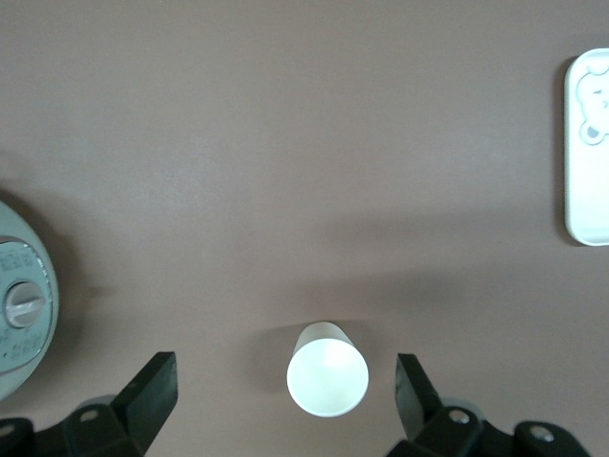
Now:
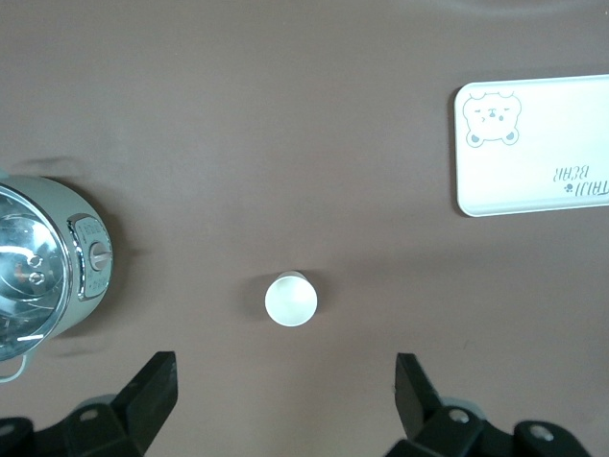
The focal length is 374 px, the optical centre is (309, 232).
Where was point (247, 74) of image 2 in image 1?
[264, 33]
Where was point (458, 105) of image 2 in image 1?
[570, 83]
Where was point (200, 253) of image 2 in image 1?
[190, 295]
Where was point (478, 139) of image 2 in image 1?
[597, 134]
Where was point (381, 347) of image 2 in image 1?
hidden
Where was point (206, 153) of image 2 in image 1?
[201, 147]
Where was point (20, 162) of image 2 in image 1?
out of view
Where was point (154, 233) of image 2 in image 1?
[123, 264]
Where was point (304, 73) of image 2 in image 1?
[347, 33]
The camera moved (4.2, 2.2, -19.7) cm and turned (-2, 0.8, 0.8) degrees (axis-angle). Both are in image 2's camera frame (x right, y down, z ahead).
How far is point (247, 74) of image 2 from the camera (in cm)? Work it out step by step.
In image 1: (264, 33)
Lens distortion: small
Without the rotation = (264, 33) rotated by (2, -0.8, -0.8) degrees = (255, 16)
Parallax in y = 16 - 74 = -58 px
Pixels from centre = 16 - 232 = -216 px
Depth = (focal length · move down - pixels from centre · move ahead) / parallax = (374 · 2.2 - (-216) · (-19.7)) / (-58) = (822.8 - 4255.2) / (-58) = -3432.4 / (-58) = 59.2 cm
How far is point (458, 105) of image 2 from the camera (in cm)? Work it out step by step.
In image 1: (570, 83)
Lens distortion: small
Without the rotation = (570, 83) rotated by (2, -0.8, -0.8) degrees = (564, 66)
Parallax in x = 564 - 458 = 106 px
Pixels from centre = 564 - 309 = 255 px
Depth = (focal length · move right - pixels from centre · move ahead) / parallax = (374 · 4.2 - 255 · (-19.7)) / 106 = (1570.8 - (-5023.5)) / 106 = 6594.3 / 106 = 62.2 cm
